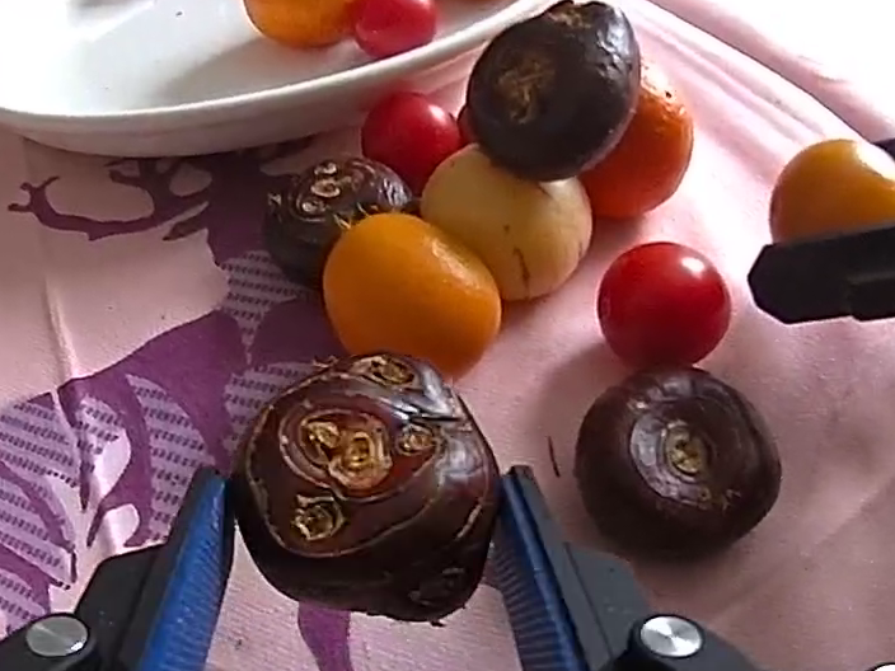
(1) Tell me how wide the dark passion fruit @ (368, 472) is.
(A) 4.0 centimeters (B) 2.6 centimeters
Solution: A
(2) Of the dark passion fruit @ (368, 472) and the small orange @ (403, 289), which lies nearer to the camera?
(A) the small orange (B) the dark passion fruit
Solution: B
